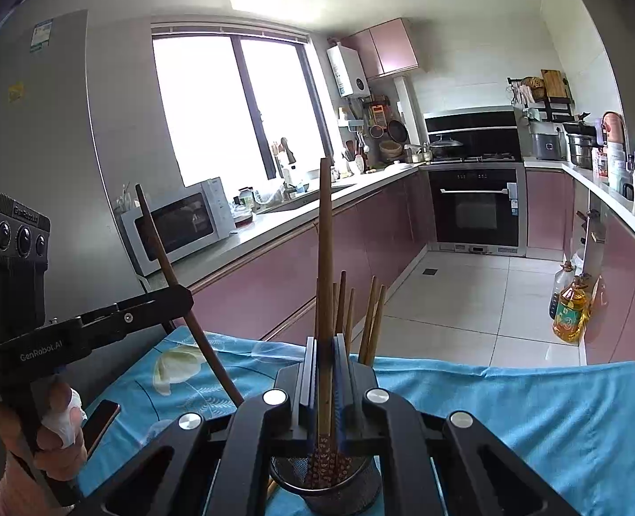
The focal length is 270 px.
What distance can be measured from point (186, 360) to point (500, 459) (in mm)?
569

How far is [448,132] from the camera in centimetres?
214.0

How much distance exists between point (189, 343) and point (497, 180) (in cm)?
220.6

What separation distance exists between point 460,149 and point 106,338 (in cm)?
260.9

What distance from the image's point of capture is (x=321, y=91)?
214.4cm

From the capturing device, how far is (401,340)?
142.9 centimetres

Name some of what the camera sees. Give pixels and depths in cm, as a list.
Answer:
- cup [334,490]: 13.7 cm

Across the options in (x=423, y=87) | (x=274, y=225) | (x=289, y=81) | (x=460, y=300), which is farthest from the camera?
(x=423, y=87)

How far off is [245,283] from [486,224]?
197.3 centimetres

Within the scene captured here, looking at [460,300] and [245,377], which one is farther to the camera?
[460,300]

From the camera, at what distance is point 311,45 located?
6.377 feet

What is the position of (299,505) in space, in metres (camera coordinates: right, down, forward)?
(-0.021, 0.253, 0.194)

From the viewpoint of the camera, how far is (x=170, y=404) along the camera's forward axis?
0.371 metres

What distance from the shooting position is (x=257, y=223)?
1233mm

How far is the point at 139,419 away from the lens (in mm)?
341

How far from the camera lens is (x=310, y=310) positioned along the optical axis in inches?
47.27

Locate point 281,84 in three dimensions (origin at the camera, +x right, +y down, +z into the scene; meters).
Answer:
(-0.300, -1.455, 1.932)

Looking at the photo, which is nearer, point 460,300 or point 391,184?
point 460,300
